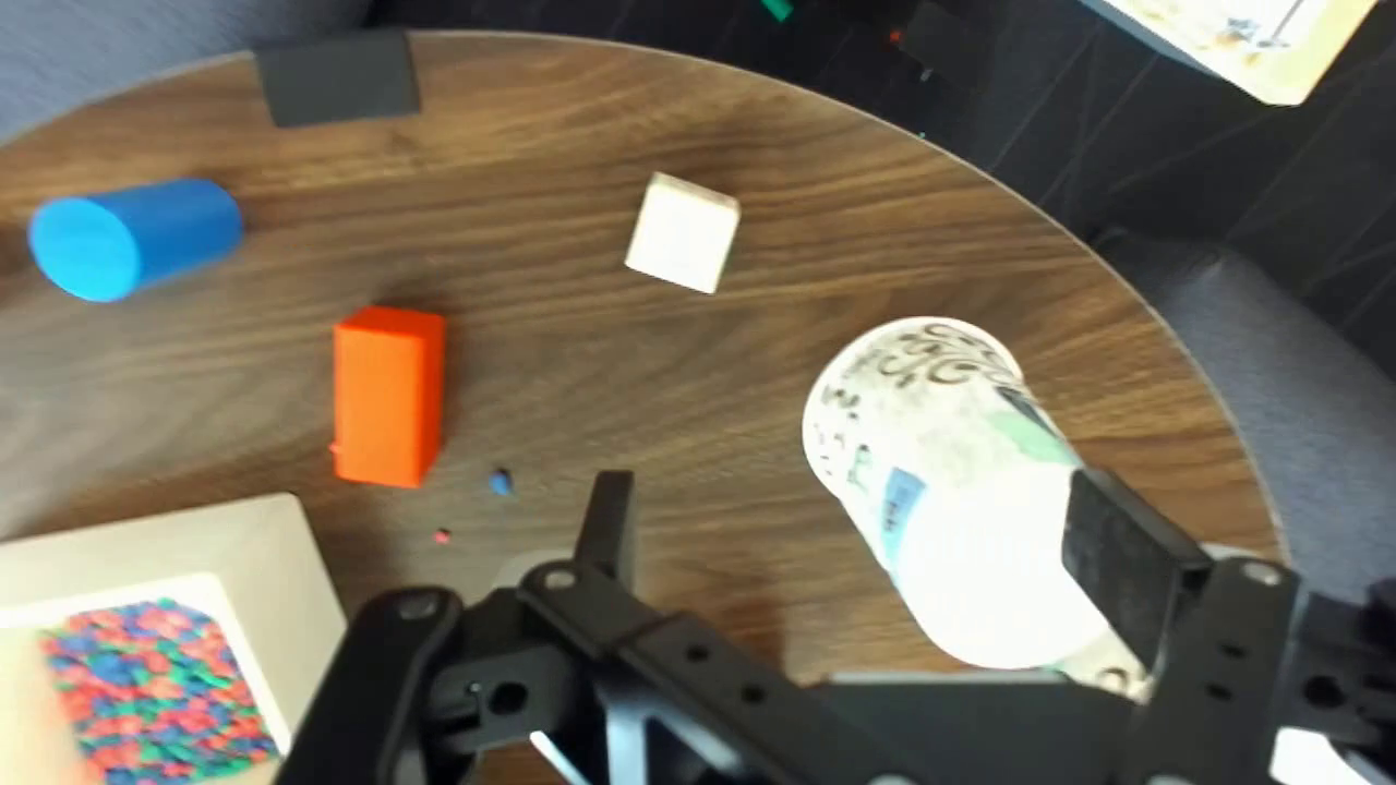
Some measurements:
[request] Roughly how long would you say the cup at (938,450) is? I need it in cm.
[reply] I'd say 13.4 centimeters.
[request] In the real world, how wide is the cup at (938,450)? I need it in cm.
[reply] 6.6 centimeters, roughly.
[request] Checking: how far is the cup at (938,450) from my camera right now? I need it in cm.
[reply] Looks like 24.0 centimeters.
